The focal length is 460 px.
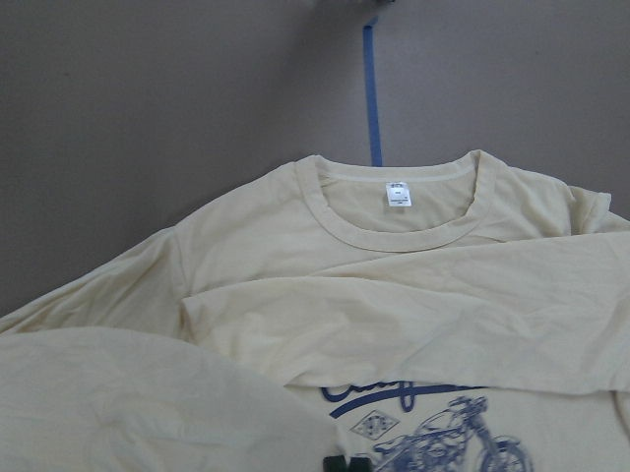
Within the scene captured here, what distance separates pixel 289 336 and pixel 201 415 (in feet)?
0.457

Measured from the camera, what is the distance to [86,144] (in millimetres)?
393

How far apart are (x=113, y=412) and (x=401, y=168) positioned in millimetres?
306

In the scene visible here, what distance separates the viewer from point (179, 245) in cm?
38.1

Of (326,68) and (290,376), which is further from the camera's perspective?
(326,68)

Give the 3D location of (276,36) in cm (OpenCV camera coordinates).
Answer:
(-3.8, -19.5, 44.1)

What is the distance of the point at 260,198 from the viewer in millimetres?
402

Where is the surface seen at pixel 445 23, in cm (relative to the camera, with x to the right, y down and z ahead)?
(13.4, -22.3, 47.2)

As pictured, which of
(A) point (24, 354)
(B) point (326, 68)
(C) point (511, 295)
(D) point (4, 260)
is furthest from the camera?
(B) point (326, 68)

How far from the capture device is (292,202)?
405 mm

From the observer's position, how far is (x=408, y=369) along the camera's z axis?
386 millimetres

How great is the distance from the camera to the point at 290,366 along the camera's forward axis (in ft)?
1.228

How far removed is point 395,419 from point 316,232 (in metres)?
0.168

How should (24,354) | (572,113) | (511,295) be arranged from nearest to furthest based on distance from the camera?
1. (24,354)
2. (511,295)
3. (572,113)

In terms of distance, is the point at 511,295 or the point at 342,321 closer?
the point at 342,321

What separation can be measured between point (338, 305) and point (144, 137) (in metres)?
0.224

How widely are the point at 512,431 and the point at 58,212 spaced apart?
420 mm

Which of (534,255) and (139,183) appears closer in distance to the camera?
(139,183)

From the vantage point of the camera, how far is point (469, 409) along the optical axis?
384 millimetres

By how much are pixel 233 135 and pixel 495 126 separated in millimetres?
256

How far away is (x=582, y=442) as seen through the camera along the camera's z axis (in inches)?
15.45

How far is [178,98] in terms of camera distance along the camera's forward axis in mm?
413

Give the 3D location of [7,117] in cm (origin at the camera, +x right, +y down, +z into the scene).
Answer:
(-26.3, -10.4, 38.8)
